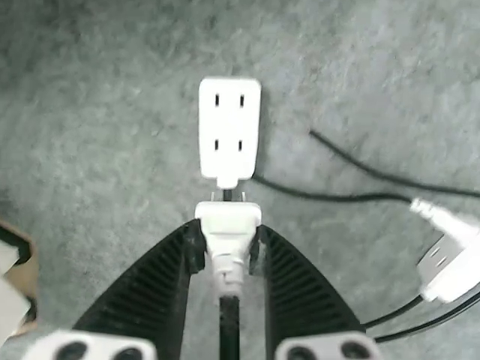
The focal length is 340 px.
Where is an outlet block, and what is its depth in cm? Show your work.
Location: (230, 127)
Endpoints: (225, 188), (230, 78)
Size in the image = √((230 - 225)² + (188 - 78)²) = 110 px
Real size ≈ 5.6 cm
Depth = focal length · real size / size in the image = 340 · 5.6 / 110 = 17.3 cm
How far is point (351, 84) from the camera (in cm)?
17.5
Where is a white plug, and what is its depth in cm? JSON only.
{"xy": [229, 219], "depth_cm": 12.5}
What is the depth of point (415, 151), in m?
0.190
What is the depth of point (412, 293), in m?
0.235
